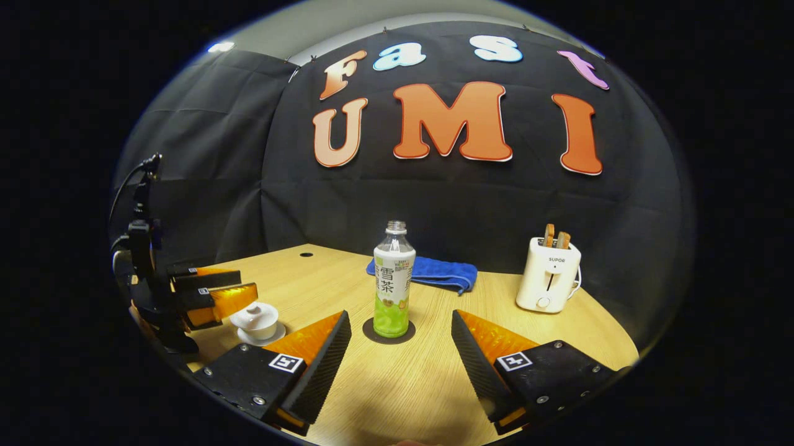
Query: Do you think the white toaster or the lidded teacup is closer to the camera?
Result: the lidded teacup
Query: In the actual world, the white toaster at (548, 275) is how far from the lidded teacup at (256, 319) (cm)?
Result: 49.7 centimetres
Query: Can the hand, opened 2.5 centimetres, get around the bottle? Yes or no?
Result: no
